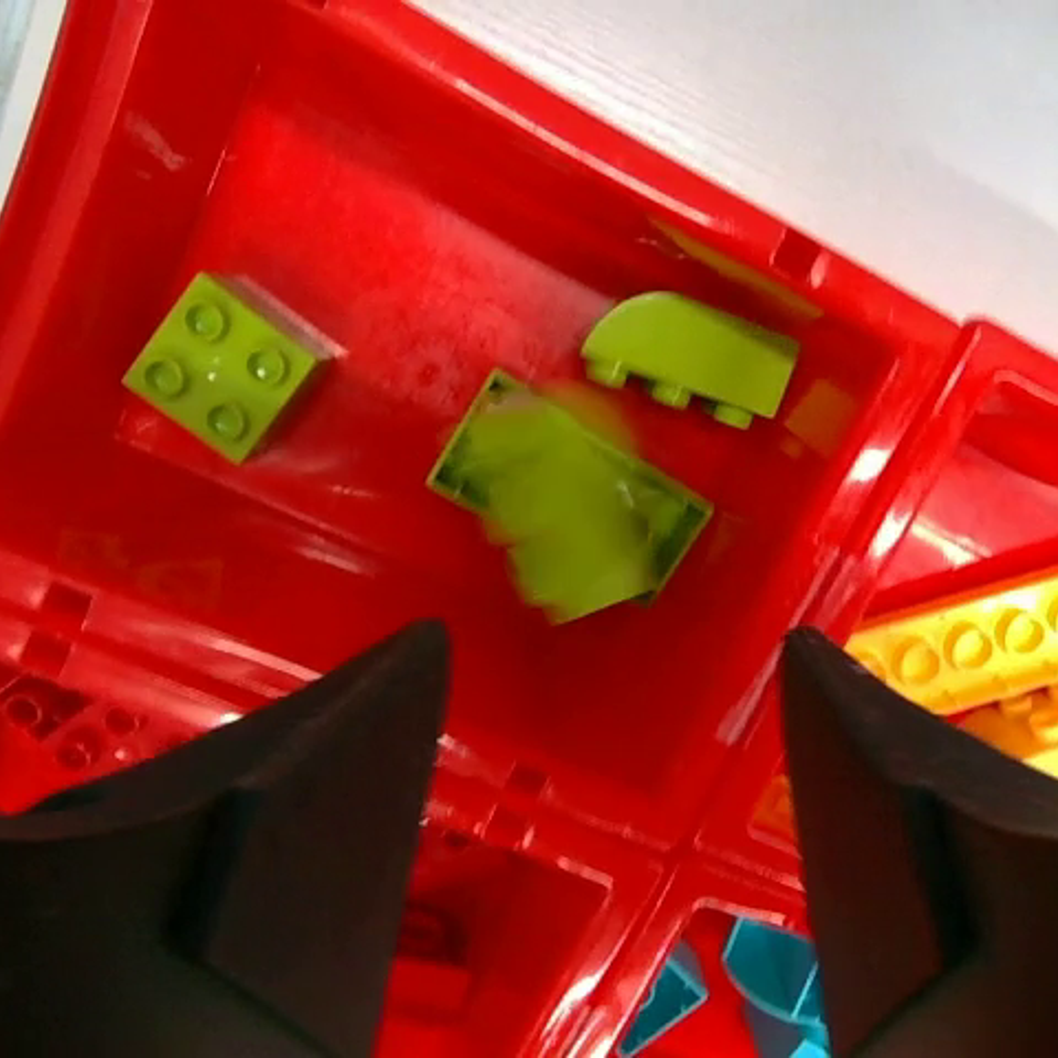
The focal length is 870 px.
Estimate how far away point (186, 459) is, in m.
0.21
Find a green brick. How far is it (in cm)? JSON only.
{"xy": [219, 369], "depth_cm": 19.3}
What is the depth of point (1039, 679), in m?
0.24
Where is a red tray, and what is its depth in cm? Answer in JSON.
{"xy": [331, 153], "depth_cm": 20.2}
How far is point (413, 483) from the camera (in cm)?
22.3
